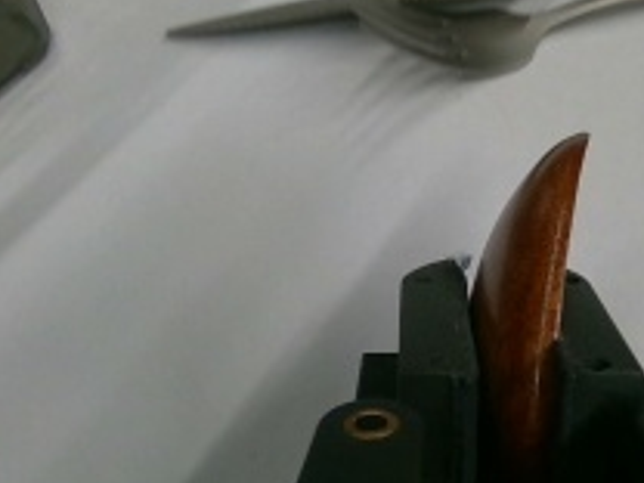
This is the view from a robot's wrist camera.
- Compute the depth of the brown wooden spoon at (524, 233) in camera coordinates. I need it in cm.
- That's 8.6 centimetres.
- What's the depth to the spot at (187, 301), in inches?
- About 5.9 inches from the camera.
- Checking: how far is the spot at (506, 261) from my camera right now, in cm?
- Close to 8.6 centimetres.
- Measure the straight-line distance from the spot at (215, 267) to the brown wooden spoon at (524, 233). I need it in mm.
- I get 84 millimetres.
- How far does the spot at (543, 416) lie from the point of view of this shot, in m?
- About 0.075 metres from the camera.
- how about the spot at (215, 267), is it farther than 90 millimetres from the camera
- Yep.
